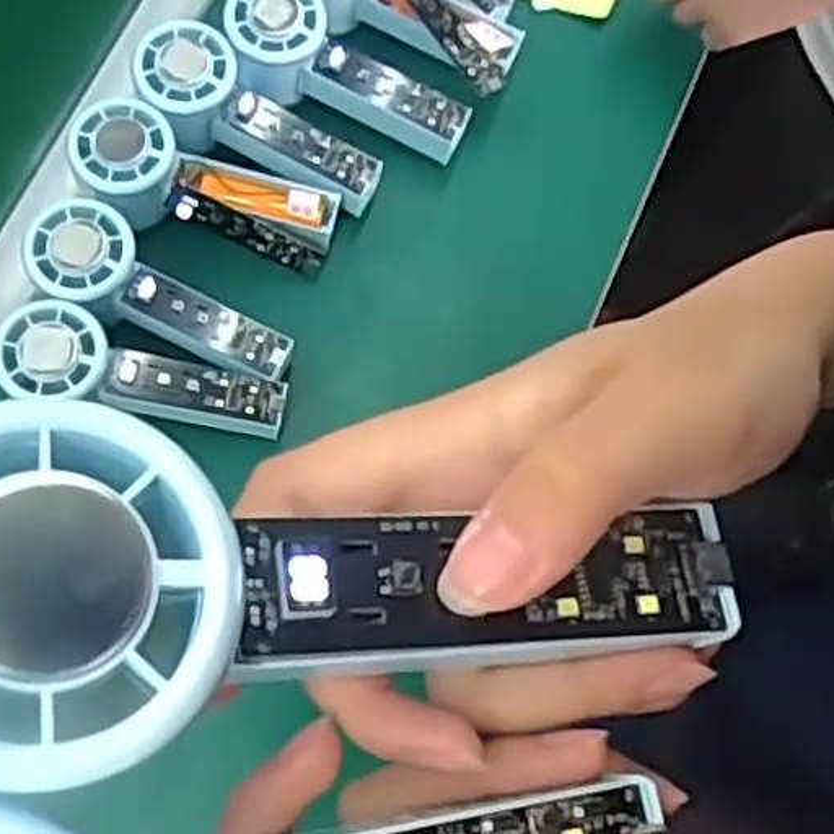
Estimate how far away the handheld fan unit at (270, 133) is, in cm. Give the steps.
Opposite edges: (140, 40), (360, 217)
Actual size ≈ 16.4 cm
Size in the image = √((360 - 140)² + (217 - 40)²) = 282 px
Focal length ≈ 1050 px
Distance from the camera = focal length × actual size / size in the image = 1050 × 16.4 / 282 = 61.1 cm
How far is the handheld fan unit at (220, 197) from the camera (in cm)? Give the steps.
Opposite edges: (69, 132), (325, 255)
Actual size ≈ 16.0 cm
Size in the image = √((325 - 69)² + (255 - 132)²) = 284 px
Distance from the camera = focal length × actual size / size in the image = 1050 × 16.0 / 284 = 59.2 cm
